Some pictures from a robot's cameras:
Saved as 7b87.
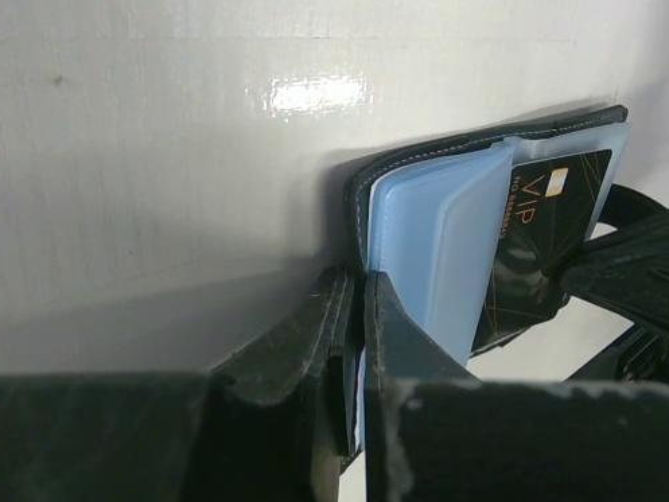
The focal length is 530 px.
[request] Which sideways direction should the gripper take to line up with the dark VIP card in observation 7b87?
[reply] right
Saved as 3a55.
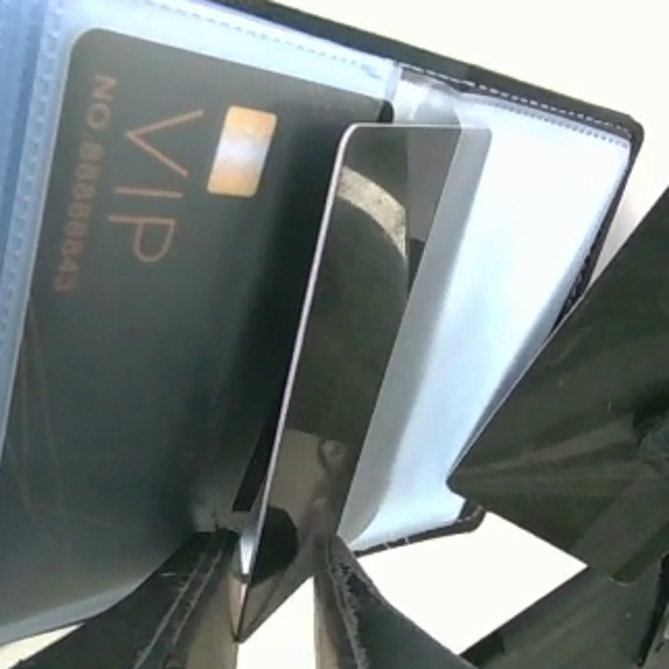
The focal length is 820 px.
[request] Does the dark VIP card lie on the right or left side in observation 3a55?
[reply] left
